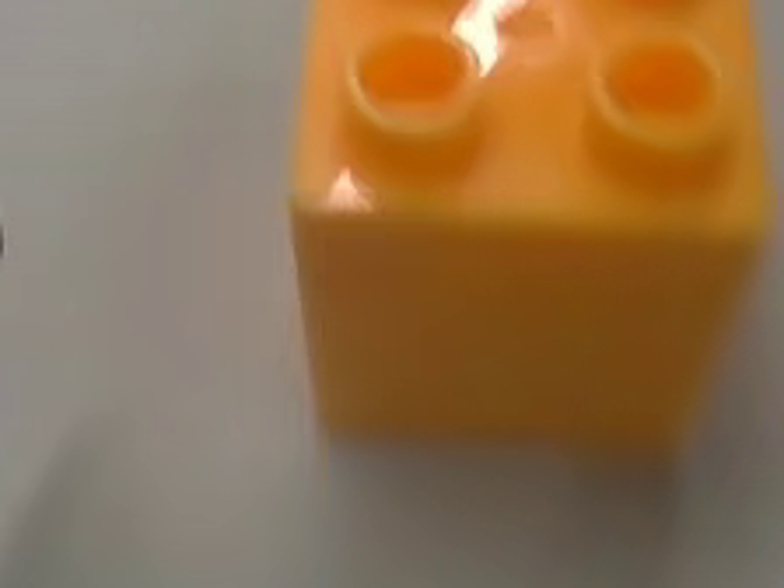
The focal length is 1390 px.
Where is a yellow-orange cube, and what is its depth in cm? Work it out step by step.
Position in the image: (530, 148)
Edge pixels: (296, 145), (768, 159)
Apparent size = √((768 − 296)² + (159 − 145)²) = 472 px
Physical size ≈ 3.1 cm
Distance from the camera = focal length × physical size / apparent size = 1390 × 3.1 / 472 = 9.1 cm
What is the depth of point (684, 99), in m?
0.093
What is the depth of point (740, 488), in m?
0.110
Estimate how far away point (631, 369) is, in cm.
10.1
